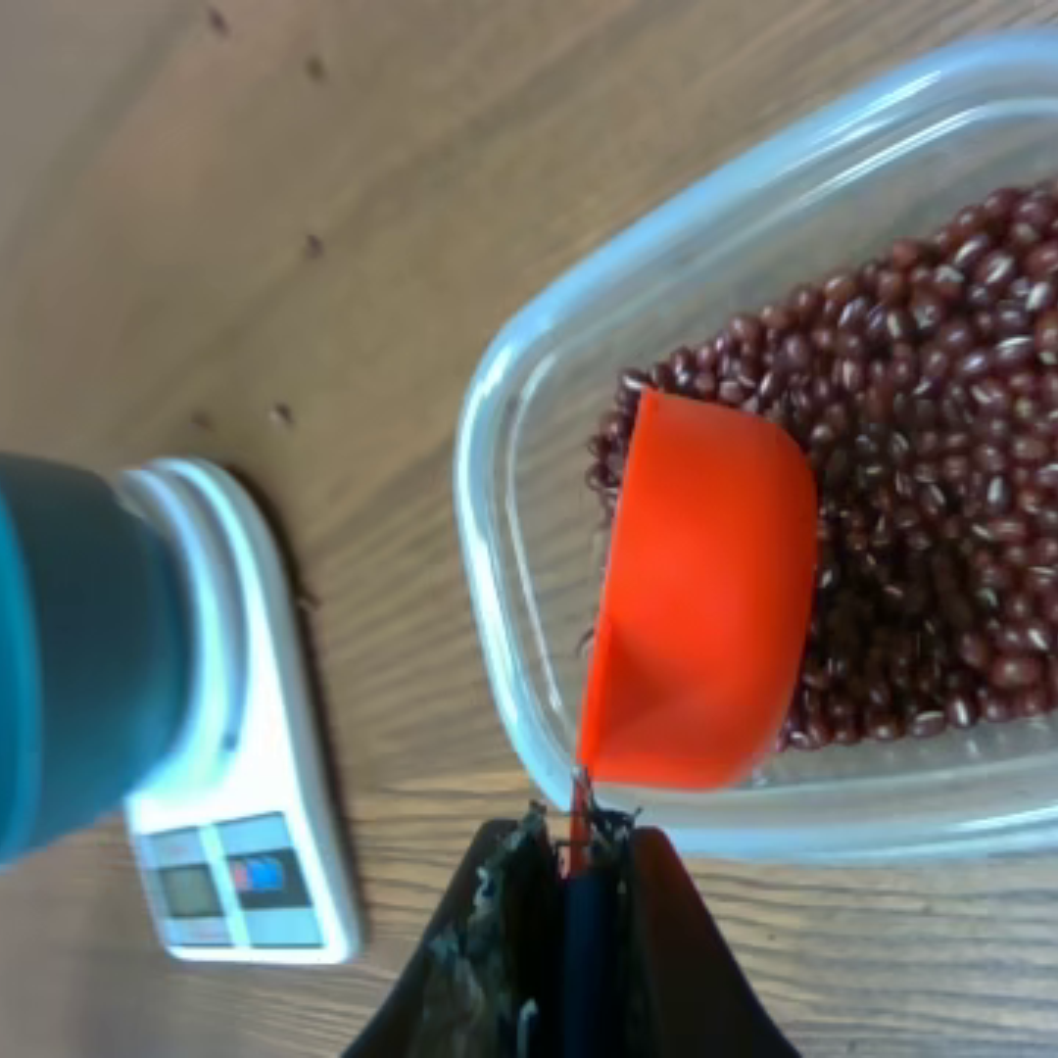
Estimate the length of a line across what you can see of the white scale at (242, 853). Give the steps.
Actual size ≈ 21.5 cm
Edges: (155, 461), (263, 961)
Size in pixels = √((263 − 155)² + (961 − 461)²) = 512 px
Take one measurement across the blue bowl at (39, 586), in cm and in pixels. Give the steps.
Actual size ≈ 13.8 cm
Edges: (32, 459), (57, 834)
Size in pixels = √((57 − 32)² + (834 − 459)²) = 376 px
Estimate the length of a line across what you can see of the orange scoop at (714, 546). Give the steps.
Actual size ≈ 5.7 cm
Edges: (674, 786), (737, 412)
Size in pixels = √((737 − 674)² + (786 − 412)²) = 379 px
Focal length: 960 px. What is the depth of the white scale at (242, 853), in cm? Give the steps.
Depth = focal length × actual size ÷ size in pixels = 960 × 21.5 ÷ 512 = 40.3 cm
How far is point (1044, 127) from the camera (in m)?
0.15
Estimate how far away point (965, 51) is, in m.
0.14
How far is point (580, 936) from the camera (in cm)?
7.5
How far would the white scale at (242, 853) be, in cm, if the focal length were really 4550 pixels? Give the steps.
Depth = focal length × actual size ÷ size in pixels = 4550 × 21.5 ÷ 512 = 191.1 cm
